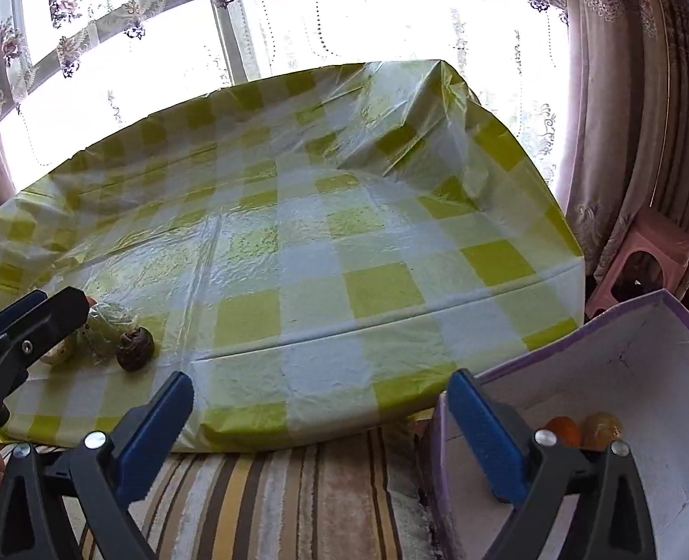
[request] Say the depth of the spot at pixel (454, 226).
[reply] About 12 in.
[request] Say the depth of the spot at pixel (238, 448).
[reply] About 7 in.
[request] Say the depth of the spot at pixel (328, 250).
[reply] About 12 in.
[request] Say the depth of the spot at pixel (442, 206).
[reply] About 13 in.
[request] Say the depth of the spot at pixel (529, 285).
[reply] About 9 in.
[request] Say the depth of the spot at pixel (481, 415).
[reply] About 3 in.
